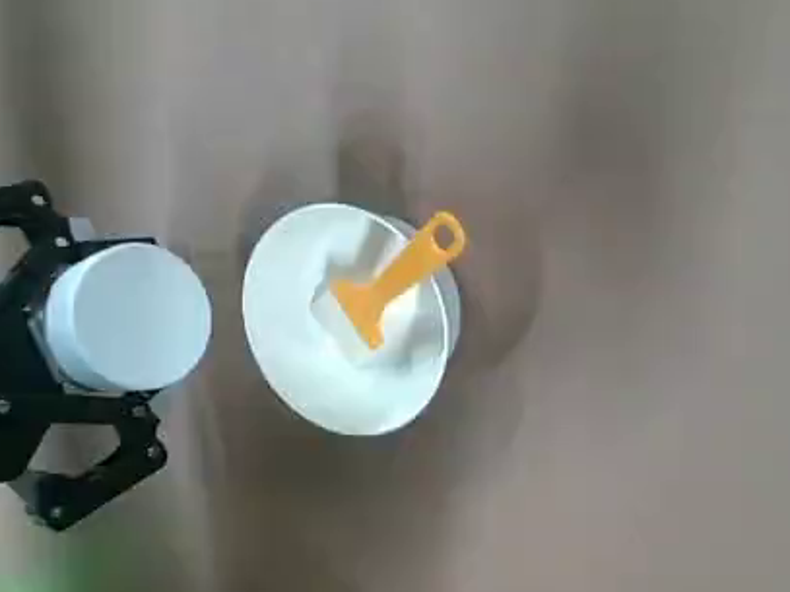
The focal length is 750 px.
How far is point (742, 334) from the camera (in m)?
0.330
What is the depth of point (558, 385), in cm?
37.8
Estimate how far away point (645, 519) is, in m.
0.377
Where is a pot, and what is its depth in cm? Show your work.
Position in the image: (131, 317)
Edges: (43, 327), (211, 308)
Size in the image = sqrt((211 - 43)^2 + (327 - 308)^2) = 169 px
Real size ≈ 5.9 cm
Distance = focal length * real size / size in the image = 750 * 5.9 / 169 = 26.2 cm
